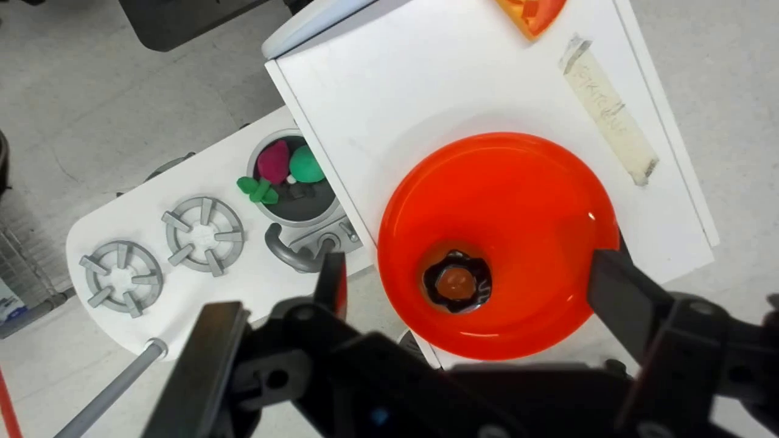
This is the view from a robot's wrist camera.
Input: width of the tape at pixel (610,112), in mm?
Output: 25
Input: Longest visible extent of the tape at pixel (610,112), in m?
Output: 0.12
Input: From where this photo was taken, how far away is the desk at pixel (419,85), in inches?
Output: 13
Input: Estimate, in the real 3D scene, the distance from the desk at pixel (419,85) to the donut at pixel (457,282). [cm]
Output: 15
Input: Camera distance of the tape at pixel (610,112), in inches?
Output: 13
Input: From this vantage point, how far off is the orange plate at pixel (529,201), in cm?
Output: 35
